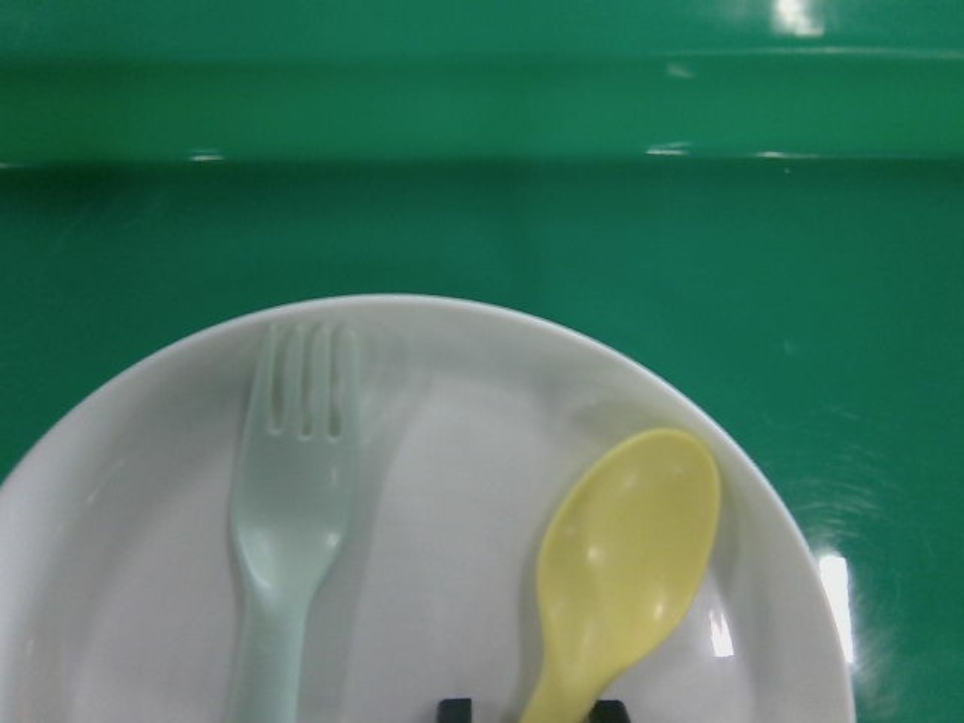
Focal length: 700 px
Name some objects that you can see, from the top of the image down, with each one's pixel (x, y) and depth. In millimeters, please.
- light green plastic fork: [295, 472]; 149 mm
- white plate: [119, 603]; 151 mm

